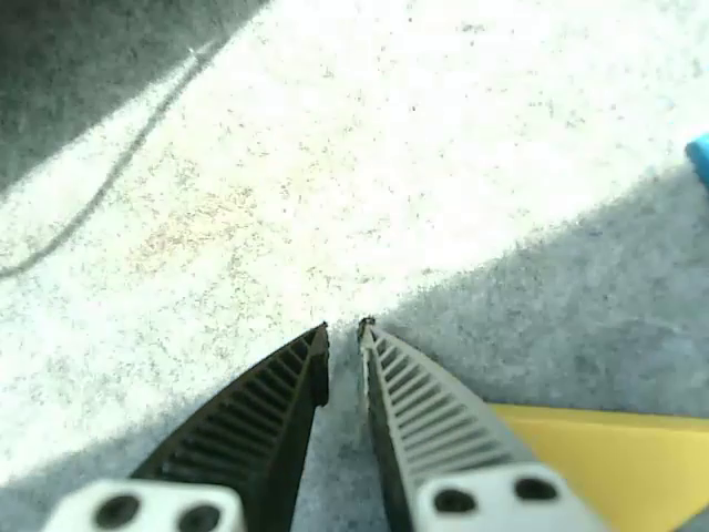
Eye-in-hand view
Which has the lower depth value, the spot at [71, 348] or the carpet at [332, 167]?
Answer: The carpet at [332, 167]
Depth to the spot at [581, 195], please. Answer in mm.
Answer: 121 millimeters
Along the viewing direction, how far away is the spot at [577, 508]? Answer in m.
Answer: 0.070 meters
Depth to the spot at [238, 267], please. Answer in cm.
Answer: 13.8 centimeters
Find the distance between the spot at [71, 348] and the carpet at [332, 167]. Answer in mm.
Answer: 97 millimeters
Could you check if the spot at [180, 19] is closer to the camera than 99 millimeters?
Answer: No
